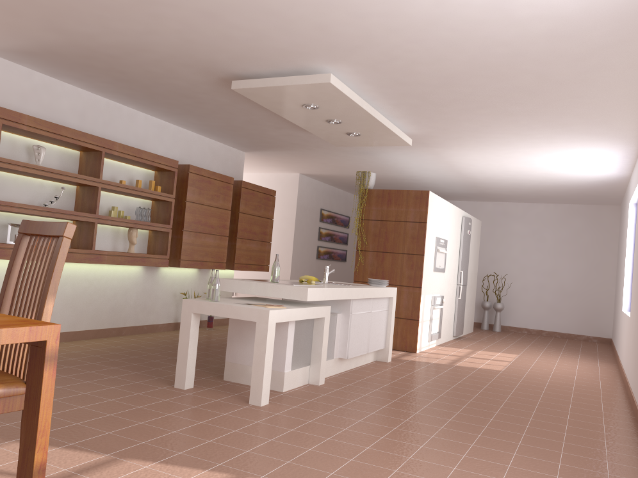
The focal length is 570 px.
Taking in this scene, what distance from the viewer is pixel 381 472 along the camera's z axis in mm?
2765

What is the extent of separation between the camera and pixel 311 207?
10249mm

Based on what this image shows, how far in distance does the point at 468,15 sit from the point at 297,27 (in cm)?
108

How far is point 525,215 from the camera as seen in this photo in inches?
432

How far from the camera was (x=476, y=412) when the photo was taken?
4.17 meters

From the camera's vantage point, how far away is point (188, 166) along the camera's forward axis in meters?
6.58

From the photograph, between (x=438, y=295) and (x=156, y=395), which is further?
(x=438, y=295)

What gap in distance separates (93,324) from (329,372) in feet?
8.56

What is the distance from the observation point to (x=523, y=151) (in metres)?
6.67

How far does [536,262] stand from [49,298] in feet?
33.4

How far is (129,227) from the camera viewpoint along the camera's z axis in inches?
234

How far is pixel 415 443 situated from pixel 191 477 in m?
1.38

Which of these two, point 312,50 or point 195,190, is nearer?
point 312,50

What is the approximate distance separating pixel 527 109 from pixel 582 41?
150 cm

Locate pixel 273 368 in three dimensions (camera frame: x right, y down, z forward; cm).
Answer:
(-35, 99, 432)

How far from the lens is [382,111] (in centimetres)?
548

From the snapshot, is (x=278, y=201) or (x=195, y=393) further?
(x=278, y=201)

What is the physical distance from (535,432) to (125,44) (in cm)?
400

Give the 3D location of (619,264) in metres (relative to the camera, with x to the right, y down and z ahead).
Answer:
(4.93, 0.42, 9.35)

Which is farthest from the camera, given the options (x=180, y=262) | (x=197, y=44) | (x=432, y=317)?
(x=432, y=317)

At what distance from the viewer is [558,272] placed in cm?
1064

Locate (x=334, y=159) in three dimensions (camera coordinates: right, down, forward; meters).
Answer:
(0.22, -1.15, 8.14)

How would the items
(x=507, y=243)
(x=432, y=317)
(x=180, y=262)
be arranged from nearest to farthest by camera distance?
1. (x=180, y=262)
2. (x=432, y=317)
3. (x=507, y=243)
